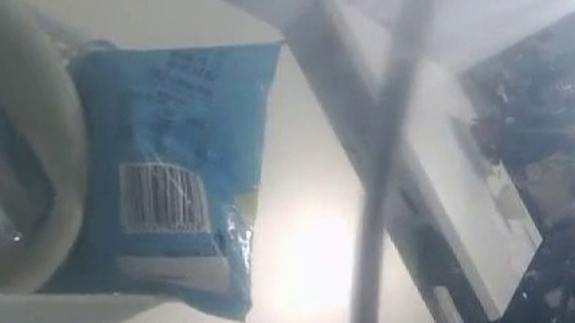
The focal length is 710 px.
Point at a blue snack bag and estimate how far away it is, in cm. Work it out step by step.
Position in the image: (173, 114)
Edge pixels: (148, 292), (176, 50)
Apparent span = √((176 − 148)² + (292 − 50)²) = 244 px
Actual span ≈ 9.7 cm
Depth = focal length × actual span / apparent span = 710 × 9.7 / 244 = 28.2 cm
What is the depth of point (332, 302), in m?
0.676
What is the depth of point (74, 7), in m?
0.540
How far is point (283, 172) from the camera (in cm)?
73.5
